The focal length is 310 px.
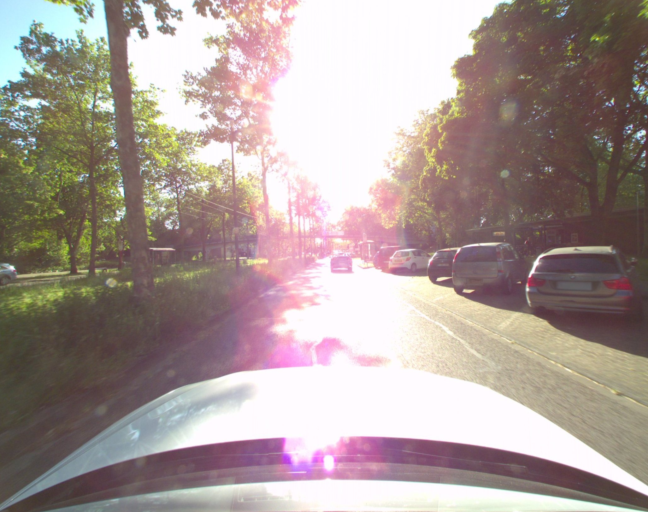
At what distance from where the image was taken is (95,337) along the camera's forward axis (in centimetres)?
454

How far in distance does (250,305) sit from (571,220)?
31363mm

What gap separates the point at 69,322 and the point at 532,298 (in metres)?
8.17

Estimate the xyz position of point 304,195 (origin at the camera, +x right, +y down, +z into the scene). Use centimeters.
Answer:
(-326, -1028, 5199)

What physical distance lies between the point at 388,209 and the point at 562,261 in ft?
99.5

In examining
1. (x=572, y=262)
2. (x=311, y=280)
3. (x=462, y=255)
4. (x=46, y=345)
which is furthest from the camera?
(x=311, y=280)

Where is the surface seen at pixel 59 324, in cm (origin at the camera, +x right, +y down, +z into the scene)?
(-368, 94, 427)

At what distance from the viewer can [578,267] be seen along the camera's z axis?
599 centimetres

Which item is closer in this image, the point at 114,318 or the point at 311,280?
the point at 114,318

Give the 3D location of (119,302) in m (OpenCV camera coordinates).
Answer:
(-3.69, 0.83, 5.52)

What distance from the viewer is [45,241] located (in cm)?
3521

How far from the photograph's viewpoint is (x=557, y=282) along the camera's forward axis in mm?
5955

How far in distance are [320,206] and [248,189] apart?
14998mm

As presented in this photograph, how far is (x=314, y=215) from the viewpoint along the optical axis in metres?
55.3

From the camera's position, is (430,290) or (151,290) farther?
(430,290)

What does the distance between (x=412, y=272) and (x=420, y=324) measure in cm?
1351

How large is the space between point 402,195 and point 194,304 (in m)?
37.9

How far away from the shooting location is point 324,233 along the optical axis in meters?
78.0

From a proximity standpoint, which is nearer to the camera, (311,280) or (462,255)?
(462,255)

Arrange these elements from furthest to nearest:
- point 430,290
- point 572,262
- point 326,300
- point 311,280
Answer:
point 311,280
point 430,290
point 326,300
point 572,262

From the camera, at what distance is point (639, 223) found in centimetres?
2044

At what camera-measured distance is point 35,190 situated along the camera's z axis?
91.1 ft

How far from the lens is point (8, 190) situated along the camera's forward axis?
78.4 feet
